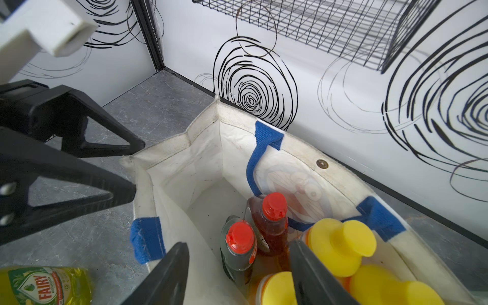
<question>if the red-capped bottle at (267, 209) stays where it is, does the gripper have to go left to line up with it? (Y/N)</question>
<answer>N</answer>
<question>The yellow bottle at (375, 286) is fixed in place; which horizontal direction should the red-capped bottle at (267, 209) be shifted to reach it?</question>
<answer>Right</answer>
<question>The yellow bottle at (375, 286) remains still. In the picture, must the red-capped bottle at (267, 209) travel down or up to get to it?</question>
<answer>Down</answer>
